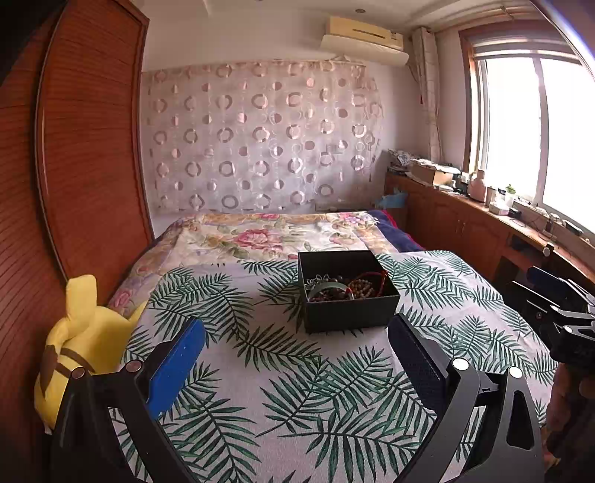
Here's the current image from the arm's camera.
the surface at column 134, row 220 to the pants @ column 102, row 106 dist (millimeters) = Not visible.
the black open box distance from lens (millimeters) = 278
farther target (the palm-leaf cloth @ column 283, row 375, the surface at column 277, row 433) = palm-leaf cloth @ column 283, row 375
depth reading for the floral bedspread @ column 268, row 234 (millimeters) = 1278
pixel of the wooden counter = column 483, row 212
